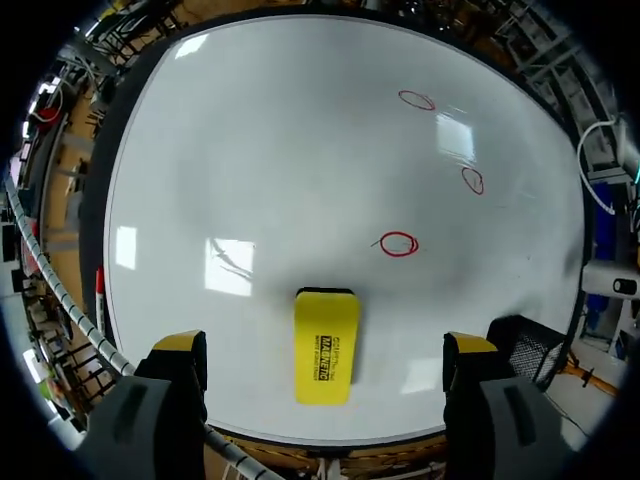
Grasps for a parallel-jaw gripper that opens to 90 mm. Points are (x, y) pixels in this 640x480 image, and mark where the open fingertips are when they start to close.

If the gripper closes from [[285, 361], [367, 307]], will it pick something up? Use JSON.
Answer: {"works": true}

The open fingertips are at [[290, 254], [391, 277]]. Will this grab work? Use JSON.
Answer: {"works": false, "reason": "misses"}

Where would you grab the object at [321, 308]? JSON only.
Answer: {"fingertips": [[285, 344], [362, 347]]}

